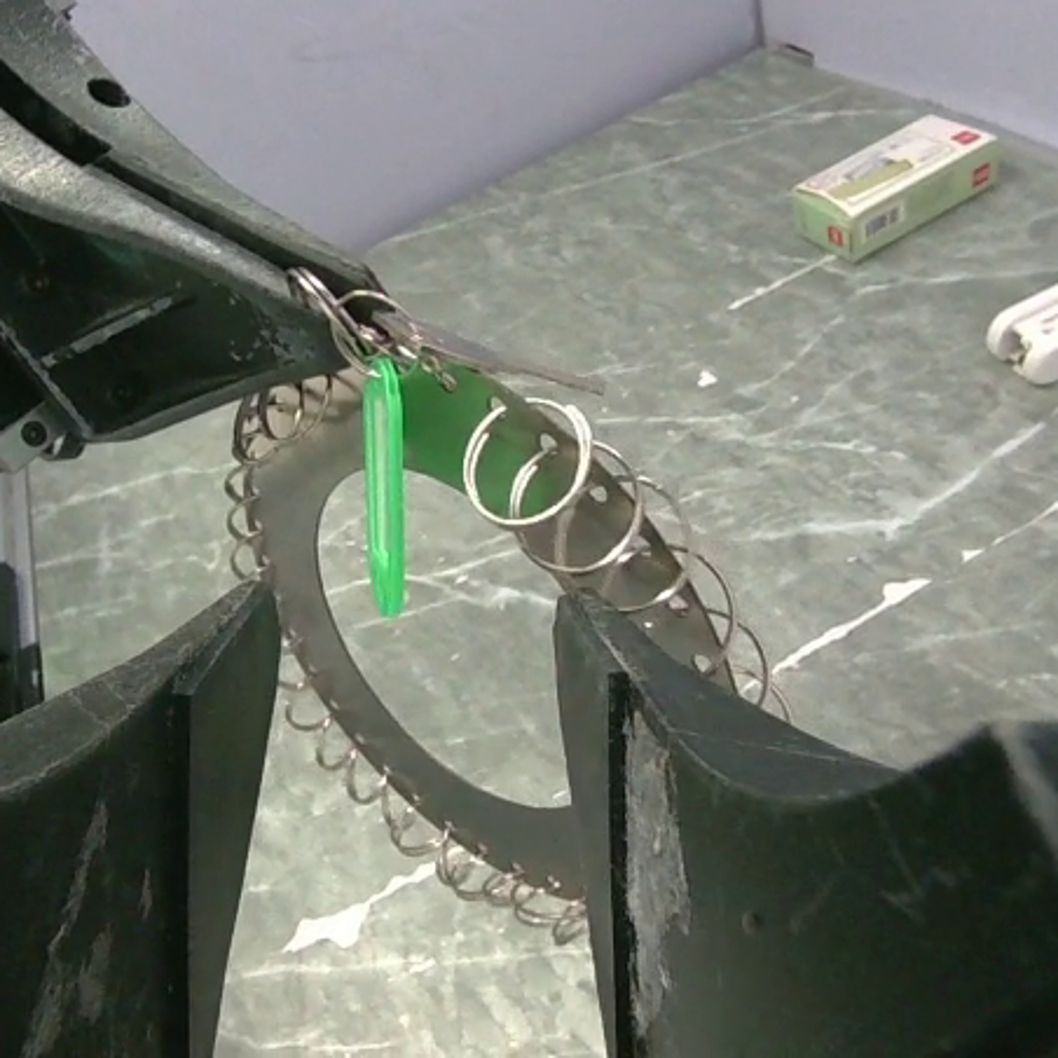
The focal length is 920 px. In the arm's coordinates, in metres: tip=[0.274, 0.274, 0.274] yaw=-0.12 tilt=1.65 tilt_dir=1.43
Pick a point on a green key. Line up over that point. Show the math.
Green key: pixel (385, 509)
Spot straight below the gripper: (664, 1023)
Error right in the image ≈ -0.010 m
Error up in the image ≈ 0.022 m
Image right, in the arm's axes = (cos(yaw), sin(yaw)) = (cos(-0.12), sin(-0.12)) = (0.993, -0.120)
Image up, in the arm's axes = (-sin(yaw), cos(yaw)) = (0.120, 0.993)
Move = error right * image right + error up * image up = -0.010 * (0.993, -0.120) + 0.022 * (0.120, 0.993) = (-0.007, 0.023) m
Target = tip + move = (0.274, 0.274) + (-0.007, 0.023) = (0.267, 0.297) m
Length of the move = sqrt((-0.007)^2 + 0.023^2) = 0.024 m
Lined up before moving (within 0.02 m)? 0.024 >= 0.02, so no
